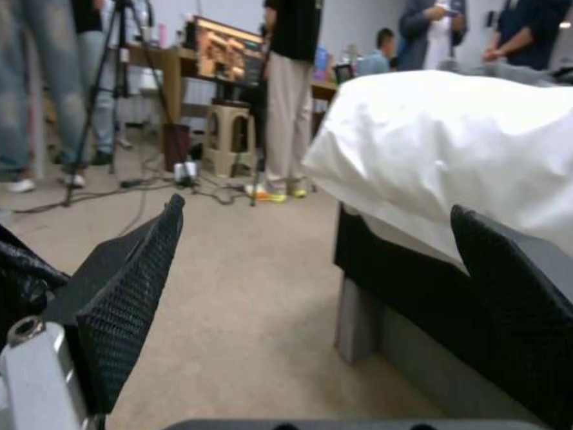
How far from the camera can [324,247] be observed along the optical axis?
1484 mm

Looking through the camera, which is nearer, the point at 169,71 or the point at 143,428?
the point at 143,428

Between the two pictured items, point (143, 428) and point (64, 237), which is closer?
point (143, 428)

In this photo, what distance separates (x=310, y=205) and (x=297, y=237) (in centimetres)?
53.5

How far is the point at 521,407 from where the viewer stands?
0.580 metres

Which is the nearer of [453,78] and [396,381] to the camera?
[453,78]

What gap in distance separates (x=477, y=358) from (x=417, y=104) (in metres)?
0.353

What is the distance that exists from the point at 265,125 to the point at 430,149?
5.622 feet

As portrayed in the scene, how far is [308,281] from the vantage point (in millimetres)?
1189

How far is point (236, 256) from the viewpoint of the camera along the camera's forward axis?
1320 mm

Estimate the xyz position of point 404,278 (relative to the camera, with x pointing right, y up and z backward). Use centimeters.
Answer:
(24.9, -10.0, -65.3)

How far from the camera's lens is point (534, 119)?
417mm

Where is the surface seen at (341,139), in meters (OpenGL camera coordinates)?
(0.115, 0.119, -0.658)

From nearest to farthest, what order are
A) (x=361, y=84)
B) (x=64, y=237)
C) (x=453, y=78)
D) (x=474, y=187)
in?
(x=474, y=187) → (x=453, y=78) → (x=361, y=84) → (x=64, y=237)

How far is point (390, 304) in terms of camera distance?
0.699 m

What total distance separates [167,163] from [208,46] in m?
0.697

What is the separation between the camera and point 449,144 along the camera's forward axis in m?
0.488

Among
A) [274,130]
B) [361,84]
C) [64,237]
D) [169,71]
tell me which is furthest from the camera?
[169,71]

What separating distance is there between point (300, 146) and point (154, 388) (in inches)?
61.90

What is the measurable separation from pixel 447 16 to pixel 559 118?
1.869 metres

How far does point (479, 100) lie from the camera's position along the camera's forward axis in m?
0.482

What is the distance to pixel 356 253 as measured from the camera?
77.2 cm

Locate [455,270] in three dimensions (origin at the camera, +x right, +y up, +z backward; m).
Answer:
(0.302, -0.074, -0.549)
